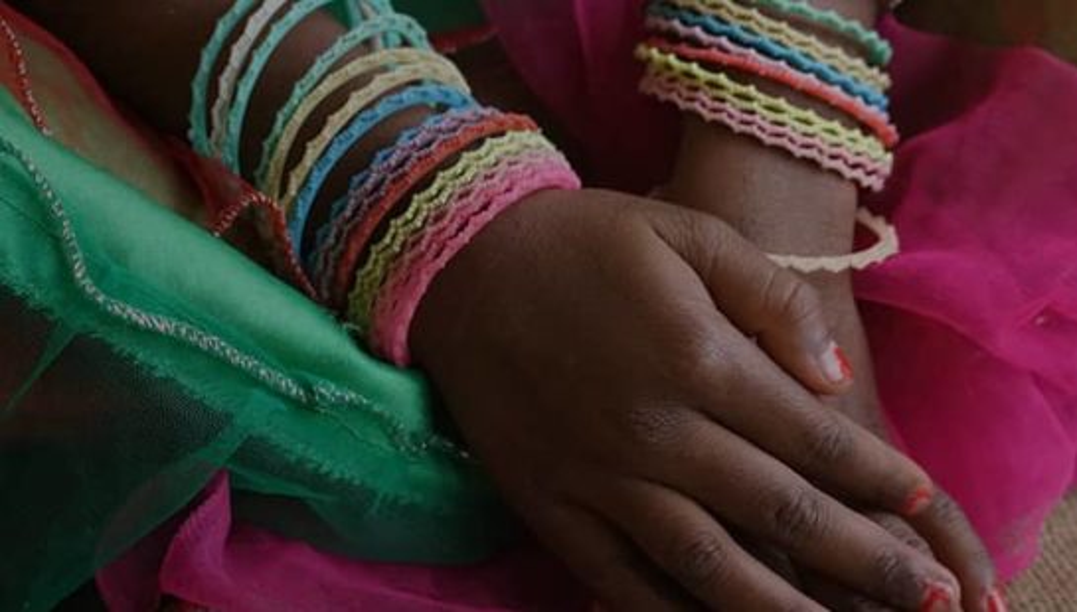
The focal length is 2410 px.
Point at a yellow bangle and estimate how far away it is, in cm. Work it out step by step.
Location: (763, 103)
Edges: (637, 50), (890, 156)
Span in pixels = √((890 - 637)² + (156 - 50)²) = 274 px
Actual span ≈ 6.7 cm
Distance from the camera = focal length · actual span / span in pixels = 2410 · 6.7 / 274 = 58.9 cm
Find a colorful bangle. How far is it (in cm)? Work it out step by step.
Location: (789, 81)
Edges: (651, 40), (896, 129)
Span in pixels = √((896 - 651)² + (129 - 40)²) = 261 px
Actual span ≈ 6.3 cm
Distance from the camera = focal length · actual span / span in pixels = 2410 · 6.3 / 261 = 58.2 cm
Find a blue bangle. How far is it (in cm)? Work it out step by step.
Location: (384, 158)
Edges: (307, 257), (477, 105)
Span in pixels = √((477 - 307)² + (257 - 105)²) = 228 px
Actual span ≈ 5.4 cm
Distance from the camera = focal length · actual span / span in pixels = 2410 · 5.4 / 228 = 57.1 cm
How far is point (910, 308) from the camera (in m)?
0.59
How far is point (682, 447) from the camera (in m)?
0.53
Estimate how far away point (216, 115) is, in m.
0.59
